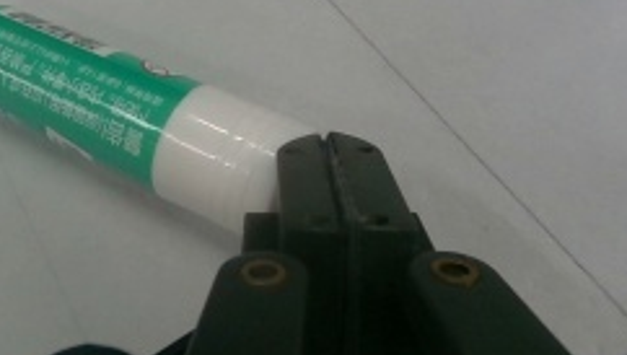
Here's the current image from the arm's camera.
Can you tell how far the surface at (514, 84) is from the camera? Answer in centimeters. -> 13.3 cm.
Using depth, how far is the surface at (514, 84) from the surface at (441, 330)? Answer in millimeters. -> 86 mm.
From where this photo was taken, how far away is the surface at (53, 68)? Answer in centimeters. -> 11.3 cm.
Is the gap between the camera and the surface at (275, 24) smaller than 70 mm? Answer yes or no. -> No.
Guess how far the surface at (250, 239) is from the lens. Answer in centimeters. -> 8.1 cm.
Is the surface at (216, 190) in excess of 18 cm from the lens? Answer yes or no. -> No.
